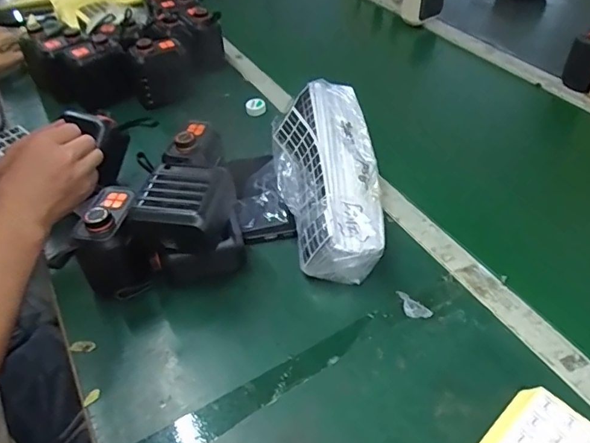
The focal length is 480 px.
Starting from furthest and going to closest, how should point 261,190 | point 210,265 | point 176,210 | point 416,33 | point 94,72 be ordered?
point 416,33
point 94,72
point 261,190
point 210,265
point 176,210

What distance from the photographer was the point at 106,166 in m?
0.585

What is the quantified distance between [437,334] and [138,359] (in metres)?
0.299

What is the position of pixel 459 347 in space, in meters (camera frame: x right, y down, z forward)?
(0.162, 0.124, 0.467)

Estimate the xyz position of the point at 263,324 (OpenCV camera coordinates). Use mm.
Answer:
(-32, 107, 495)

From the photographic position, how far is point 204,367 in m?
0.462

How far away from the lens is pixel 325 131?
66.7cm

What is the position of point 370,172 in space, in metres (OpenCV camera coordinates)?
(0.091, -0.059, 0.581)

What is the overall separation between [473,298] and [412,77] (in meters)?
0.694

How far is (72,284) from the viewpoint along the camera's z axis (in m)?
0.545

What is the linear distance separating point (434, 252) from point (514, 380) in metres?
0.170

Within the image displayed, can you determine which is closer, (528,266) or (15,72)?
(15,72)

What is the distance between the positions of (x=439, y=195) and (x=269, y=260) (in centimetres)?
63.7

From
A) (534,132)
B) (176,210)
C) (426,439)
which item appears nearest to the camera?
(426,439)

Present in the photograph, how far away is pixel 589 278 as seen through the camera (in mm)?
897

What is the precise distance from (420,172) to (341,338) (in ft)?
2.258

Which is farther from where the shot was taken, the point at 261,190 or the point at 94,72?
the point at 94,72

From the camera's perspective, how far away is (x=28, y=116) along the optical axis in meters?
0.780

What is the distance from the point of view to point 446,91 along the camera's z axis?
103.9 cm

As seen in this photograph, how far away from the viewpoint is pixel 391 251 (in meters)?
0.560

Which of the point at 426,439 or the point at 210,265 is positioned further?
the point at 210,265

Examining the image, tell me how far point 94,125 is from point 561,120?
80.5cm

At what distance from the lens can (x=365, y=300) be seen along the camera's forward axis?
518 millimetres
